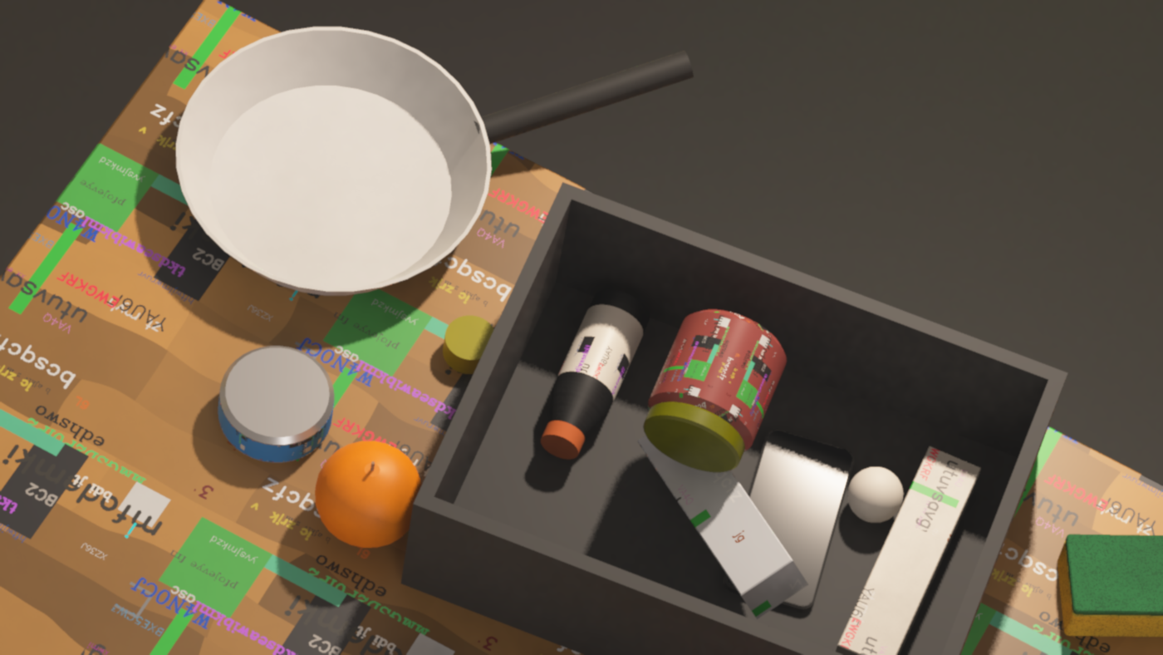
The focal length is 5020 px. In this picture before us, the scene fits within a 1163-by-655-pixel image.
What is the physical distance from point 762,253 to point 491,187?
3.029 ft

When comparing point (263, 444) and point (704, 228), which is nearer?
point (263, 444)

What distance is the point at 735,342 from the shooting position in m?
3.641

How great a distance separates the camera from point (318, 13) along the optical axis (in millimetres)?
4846

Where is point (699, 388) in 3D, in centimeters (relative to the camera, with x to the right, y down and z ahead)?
(8.5, 4.4, 362.4)

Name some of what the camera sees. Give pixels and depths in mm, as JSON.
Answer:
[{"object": "cap", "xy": [466, 342], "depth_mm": 3765}, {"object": "bottle", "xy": [593, 370], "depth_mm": 3733}]

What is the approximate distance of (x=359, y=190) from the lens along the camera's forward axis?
3.846 metres

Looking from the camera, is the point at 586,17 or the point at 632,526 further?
the point at 586,17

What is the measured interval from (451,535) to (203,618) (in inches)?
7.85

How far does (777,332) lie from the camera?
376.7 cm

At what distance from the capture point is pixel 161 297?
12.411ft

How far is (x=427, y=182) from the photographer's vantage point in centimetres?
385.7

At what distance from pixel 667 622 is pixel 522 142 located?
1279 millimetres

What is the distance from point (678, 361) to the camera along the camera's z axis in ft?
11.961

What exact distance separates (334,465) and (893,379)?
0.433 metres

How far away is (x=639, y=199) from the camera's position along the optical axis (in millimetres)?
4773

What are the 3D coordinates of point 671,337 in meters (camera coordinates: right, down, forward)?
(0.068, 0.007, 3.809)
